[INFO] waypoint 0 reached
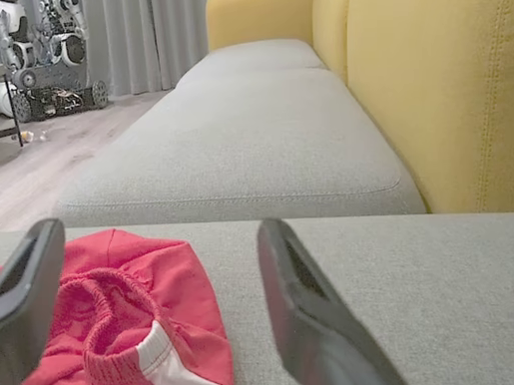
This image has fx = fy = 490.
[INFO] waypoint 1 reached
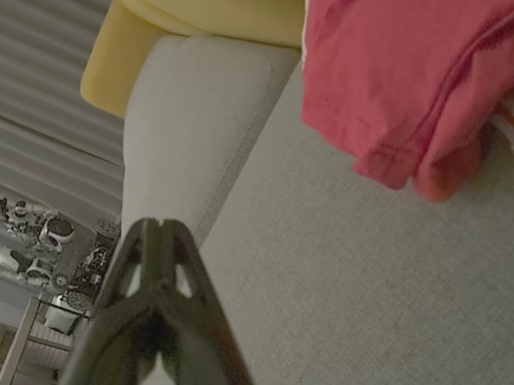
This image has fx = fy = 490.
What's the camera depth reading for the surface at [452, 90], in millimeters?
189 millimeters
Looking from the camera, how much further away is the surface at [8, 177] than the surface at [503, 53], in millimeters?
3499 millimeters
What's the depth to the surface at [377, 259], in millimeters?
246 millimeters
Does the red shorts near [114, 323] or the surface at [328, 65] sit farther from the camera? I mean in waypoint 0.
the surface at [328, 65]
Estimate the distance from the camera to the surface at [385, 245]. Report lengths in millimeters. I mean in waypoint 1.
244 millimeters
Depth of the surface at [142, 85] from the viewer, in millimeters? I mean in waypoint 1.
2248 millimeters
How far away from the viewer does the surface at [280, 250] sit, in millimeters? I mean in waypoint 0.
98 millimeters
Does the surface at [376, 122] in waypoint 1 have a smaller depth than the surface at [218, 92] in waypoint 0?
yep
